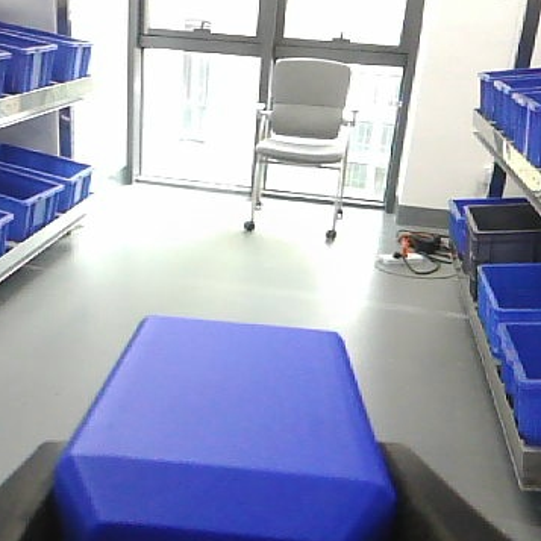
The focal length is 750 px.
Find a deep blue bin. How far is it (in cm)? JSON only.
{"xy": [222, 479], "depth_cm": 9.2}
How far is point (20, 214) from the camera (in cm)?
278.9
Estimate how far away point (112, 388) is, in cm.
11.7
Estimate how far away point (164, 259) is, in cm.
346.7
